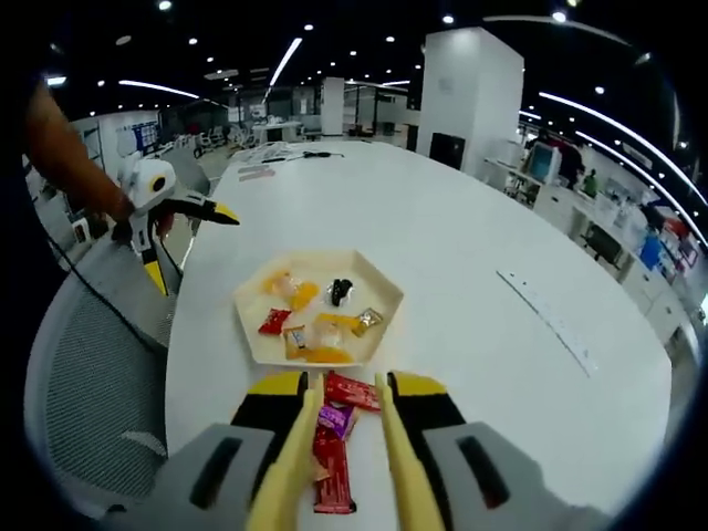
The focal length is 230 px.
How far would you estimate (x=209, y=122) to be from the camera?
15.500 ft

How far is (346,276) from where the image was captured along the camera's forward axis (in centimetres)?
36.1

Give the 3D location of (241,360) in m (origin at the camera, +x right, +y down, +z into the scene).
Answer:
(-0.129, 0.107, 0.243)

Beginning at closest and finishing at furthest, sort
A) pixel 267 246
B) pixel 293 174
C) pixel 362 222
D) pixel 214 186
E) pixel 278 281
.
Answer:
pixel 278 281 < pixel 267 246 < pixel 362 222 < pixel 293 174 < pixel 214 186

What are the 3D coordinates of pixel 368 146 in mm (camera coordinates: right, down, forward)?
(136, -876, 1470)

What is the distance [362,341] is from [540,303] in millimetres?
355

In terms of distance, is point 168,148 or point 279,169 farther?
point 168,148

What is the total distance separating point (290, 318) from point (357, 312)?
0.293 feet

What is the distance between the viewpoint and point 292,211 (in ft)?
1.815

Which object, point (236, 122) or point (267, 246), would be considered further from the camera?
point (236, 122)

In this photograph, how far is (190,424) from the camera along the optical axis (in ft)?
0.545

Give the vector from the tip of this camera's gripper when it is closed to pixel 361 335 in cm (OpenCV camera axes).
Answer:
(0.3, 2.3, 14.5)

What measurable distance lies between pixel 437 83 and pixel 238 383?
3531mm

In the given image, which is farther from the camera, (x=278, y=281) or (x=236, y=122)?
(x=236, y=122)

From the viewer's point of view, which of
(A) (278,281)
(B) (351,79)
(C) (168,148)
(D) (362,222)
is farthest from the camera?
(B) (351,79)

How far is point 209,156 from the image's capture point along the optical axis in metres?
4.799

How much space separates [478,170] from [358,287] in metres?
2.901

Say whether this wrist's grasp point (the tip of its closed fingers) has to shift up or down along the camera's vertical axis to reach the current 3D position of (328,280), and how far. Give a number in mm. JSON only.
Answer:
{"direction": "up", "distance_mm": 41}

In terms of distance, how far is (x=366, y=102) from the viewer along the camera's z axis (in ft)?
16.714

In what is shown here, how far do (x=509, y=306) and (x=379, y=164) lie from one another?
35.60 inches

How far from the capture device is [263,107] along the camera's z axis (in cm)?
496.7

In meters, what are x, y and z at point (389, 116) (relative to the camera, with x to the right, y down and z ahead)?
(1.073, -4.097, 5.131)

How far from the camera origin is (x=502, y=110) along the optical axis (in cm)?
194.2

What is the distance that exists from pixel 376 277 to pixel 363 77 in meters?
7.068

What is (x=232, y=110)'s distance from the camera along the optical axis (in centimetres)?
476.2

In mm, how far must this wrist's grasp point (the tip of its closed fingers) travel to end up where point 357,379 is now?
126

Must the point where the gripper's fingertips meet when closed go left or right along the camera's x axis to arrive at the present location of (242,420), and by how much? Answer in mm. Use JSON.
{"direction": "left", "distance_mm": 47}
